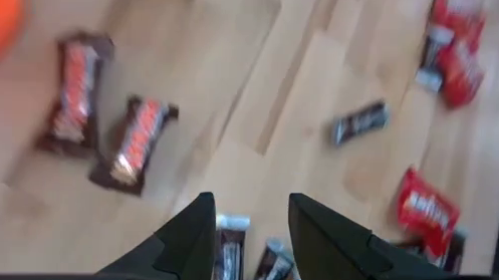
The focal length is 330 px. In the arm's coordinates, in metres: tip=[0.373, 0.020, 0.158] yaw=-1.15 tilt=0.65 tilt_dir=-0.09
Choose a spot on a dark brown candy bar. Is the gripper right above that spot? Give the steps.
Dark brown candy bar: pixel (85, 49)
Where the gripper would land: (166, 213)
Gap right in the image ≈ -0.068 m
Gap up in the image ≈ 0.117 m
Image right, in the arm's axes = (cos(yaw), sin(yaw)) = (cos(-1.15), sin(-1.15)) = (0.408, -0.913)
Image up, in the arm's axes = (-sin(yaw), cos(yaw)) = (0.913, 0.408)
Move = gap right * image right + gap up * image up = -0.068 * (0.408, -0.913) + 0.117 * (0.913, 0.408) = (0.079, 0.110) m
New position = tip + move = (0.373, 0.020) + (0.079, 0.110) = (0.452, 0.130) m
Distance to move = sqrt(0.079^2 + 0.110^2) = 0.135 m
Lined up (within 0.02 m)? 0.135 >= 0.02, so no
